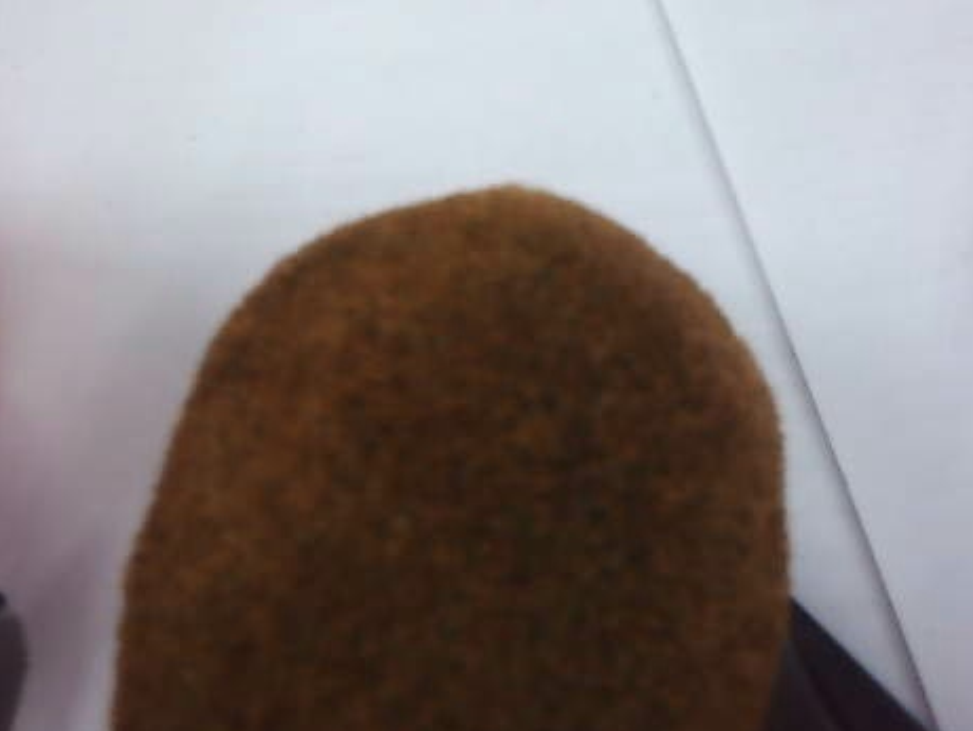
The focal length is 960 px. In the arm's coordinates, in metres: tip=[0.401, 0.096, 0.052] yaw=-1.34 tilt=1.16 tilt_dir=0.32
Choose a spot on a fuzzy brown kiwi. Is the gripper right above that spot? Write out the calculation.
Fuzzy brown kiwi: at (467, 489)
Where the gripper would land: (389, 605)
Offset right in the picture ≈ 0.014 m
Offset up in the picture ≈ 0.002 m
Picture right, in the arm's axes = (cos(yaw), sin(yaw)) = (cos(-1.34), sin(-1.34)) = (0.229, -0.973)
Picture up, in the arm's axes = (-sin(yaw), cos(yaw)) = (0.973, 0.229)
Move = offset right × picture right + offset up × picture up = 0.014 × (0.229, -0.973) + 0.002 × (0.973, 0.229) = (0.005, -0.013) m
New position = tip + move = (0.401, 0.096) + (0.005, -0.013) = (0.406, 0.083) m
Length of the move = √(0.005² + (-0.013)²) = 0.014 m
Lined up (within 0.02 m)? 0.014 < 0.02, so yes
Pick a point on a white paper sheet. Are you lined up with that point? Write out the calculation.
White paper sheet: at (317, 43)
Where the gripper would land: (389, 605)
Offset right in the picture ≈ -0.024 m
Offset up in the picture ≈ 0.096 m
Picture right, in the arm's axes = (cos(yaw), sin(yaw)) = (cos(-1.34), sin(-1.34)) = (0.229, -0.973)
Picture up, in the arm's axes = (-sin(yaw), cos(yaw)) = (0.973, 0.229)
Move = offset right × picture right + offset up × picture up = -0.024 × (0.229, -0.973) + 0.096 × (0.973, 0.229) = (0.088, 0.045) m
New position = tip + move = (0.401, 0.096) + (0.088, 0.045) = (0.489, 0.141) m
Length of the move = √(0.088² + 0.045²) = 0.099 m
Lined up (within 0.02 m)? 0.099 ≥ 0.02, so no
